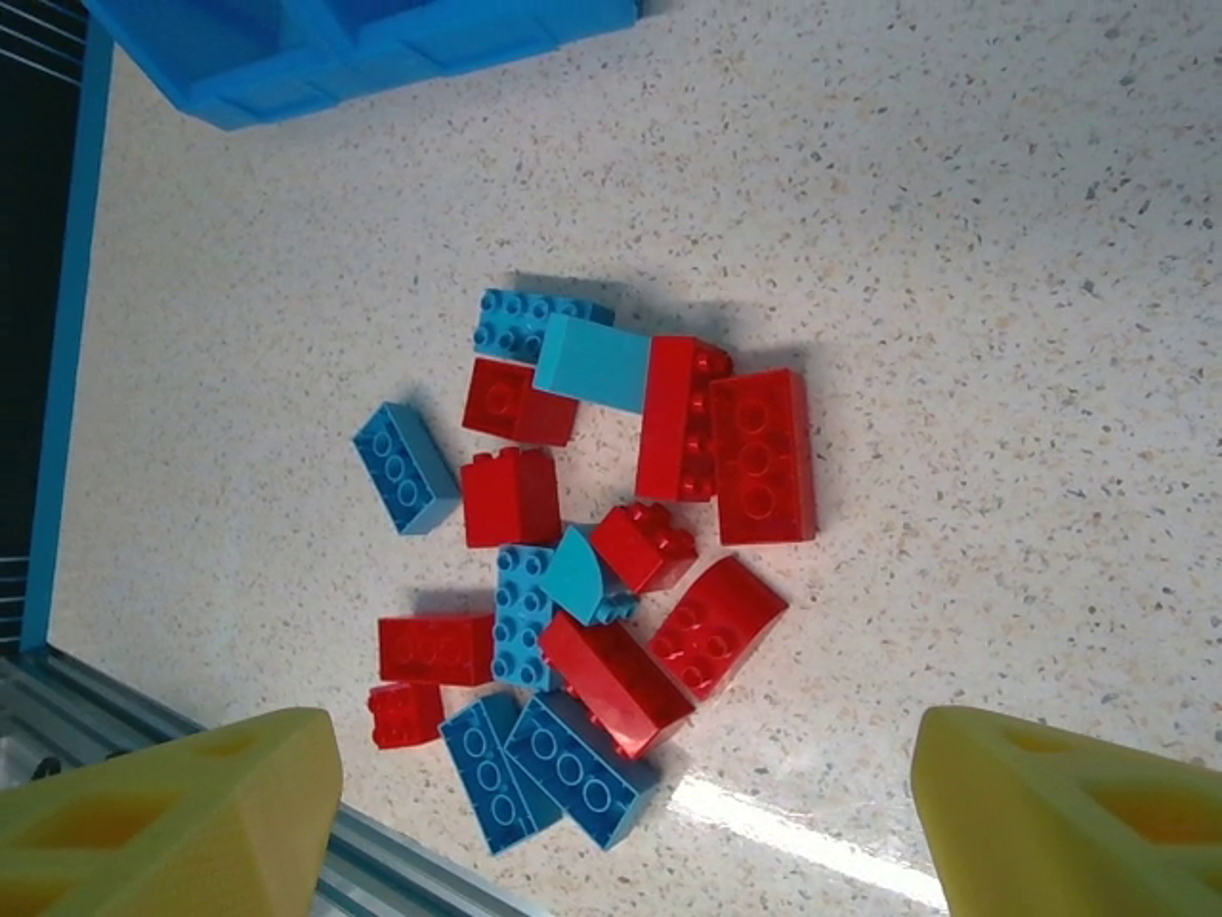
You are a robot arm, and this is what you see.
the eight-stud blue brick at (510, 329) observed depth (inches): 13.7
the blue bin at (260, 85) camera depth (inches): 16.1
width of the light blue lego at (413, 478) (inches): 1.5
the light blue lego at (413, 478) long side (inches): 2.7
